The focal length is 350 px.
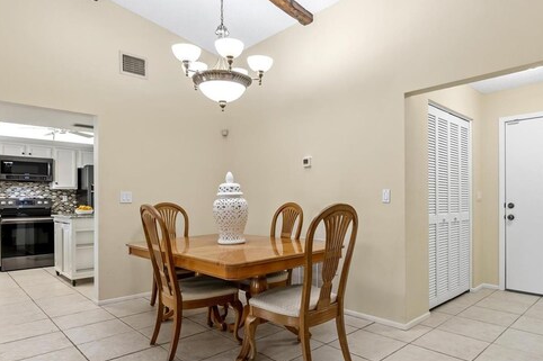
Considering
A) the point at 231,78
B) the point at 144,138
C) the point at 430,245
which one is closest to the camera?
the point at 231,78

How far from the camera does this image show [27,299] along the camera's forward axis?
3.95 m

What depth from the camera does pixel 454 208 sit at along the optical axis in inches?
143

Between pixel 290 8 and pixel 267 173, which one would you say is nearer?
pixel 290 8

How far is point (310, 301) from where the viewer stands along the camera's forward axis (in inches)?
81.3

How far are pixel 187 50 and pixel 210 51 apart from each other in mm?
2229

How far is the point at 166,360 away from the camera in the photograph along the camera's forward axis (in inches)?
91.9

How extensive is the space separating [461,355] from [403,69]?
2.22 metres

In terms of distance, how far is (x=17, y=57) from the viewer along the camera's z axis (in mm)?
3391

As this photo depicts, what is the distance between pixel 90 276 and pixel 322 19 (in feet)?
13.7

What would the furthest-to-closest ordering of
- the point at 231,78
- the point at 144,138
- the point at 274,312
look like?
1. the point at 144,138
2. the point at 231,78
3. the point at 274,312

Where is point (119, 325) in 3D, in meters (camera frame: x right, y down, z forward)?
(-1.29, 1.25, 3.06)

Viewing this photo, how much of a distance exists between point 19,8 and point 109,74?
0.83 metres

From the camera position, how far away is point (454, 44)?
253 cm

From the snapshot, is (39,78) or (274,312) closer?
(274,312)

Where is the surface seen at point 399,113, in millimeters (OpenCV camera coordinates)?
(1070, -558, 2877)

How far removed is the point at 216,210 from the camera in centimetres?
278

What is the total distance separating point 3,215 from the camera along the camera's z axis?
19.6 ft

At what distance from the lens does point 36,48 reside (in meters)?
3.49

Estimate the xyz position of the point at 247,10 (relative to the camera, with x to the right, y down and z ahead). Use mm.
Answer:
(-235, -1773, 3852)

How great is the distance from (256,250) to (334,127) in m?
1.57

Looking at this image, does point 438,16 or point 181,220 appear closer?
point 438,16

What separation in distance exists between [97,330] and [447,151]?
3657 millimetres
